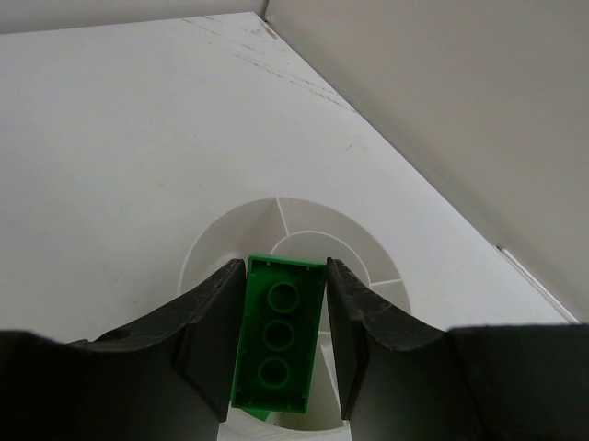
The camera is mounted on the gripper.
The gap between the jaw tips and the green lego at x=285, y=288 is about 12 millimeters.
